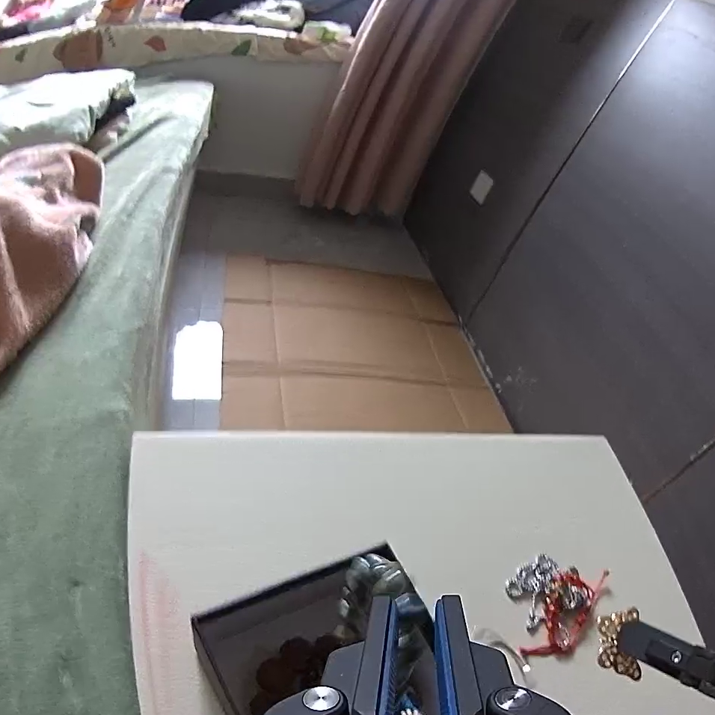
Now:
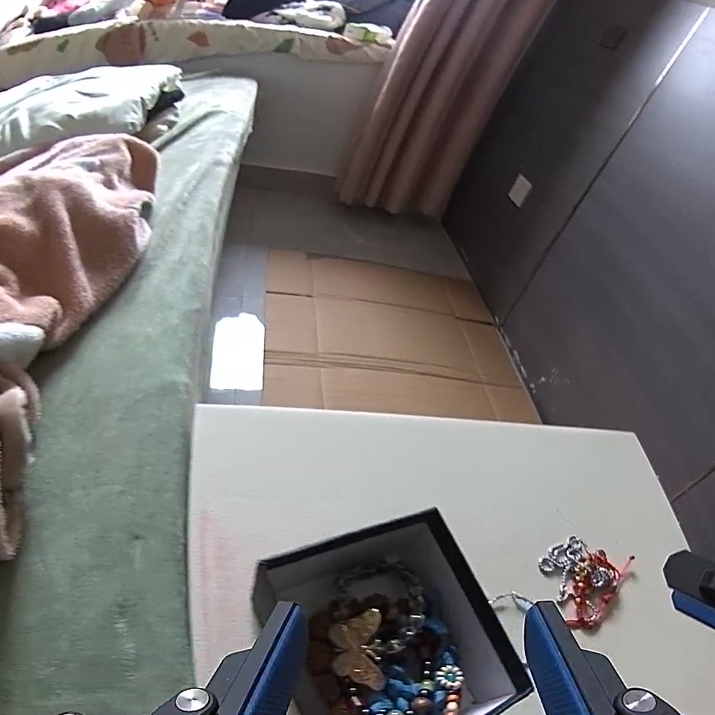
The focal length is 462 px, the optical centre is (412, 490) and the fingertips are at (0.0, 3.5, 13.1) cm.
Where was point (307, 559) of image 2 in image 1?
[246, 609]
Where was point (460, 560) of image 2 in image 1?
[413, 596]
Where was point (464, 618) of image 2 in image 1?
[422, 660]
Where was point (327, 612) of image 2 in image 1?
[276, 659]
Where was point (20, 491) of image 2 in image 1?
out of view
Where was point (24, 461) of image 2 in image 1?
out of view
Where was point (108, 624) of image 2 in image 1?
[54, 679]
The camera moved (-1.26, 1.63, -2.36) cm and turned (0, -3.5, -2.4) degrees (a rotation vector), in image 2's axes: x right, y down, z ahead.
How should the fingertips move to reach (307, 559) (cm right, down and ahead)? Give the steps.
Same point in image 1: (246, 609)
Lens distortion: too large to triangulate
Estimated depth ≈ 22.2 cm
Right of the camera ≈ -5.2 cm
Down from the camera ≈ 3.4 cm
From the fingertips = (right, down, depth) − fingertips = (-5.2, 3.4, 22.2) − (0.0, 3.5, 13.1) = (-5.2, -0.1, 9.1) cm
Would closing now pinch that exact spot? no
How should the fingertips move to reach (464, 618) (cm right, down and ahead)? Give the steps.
Same point in image 1: (422, 660)
Lens distortion: too large to triangulate
Estimated depth ≈ 24.1 cm
Right of the camera ≈ 2.8 cm
Down from the camera ≈ 6.9 cm
From the fingertips = (right, down, depth) − fingertips = (2.8, 6.9, 24.1) − (0.0, 3.5, 13.1) = (2.8, 3.4, 11.0) cm
Would closing now pinch that exact spot? no
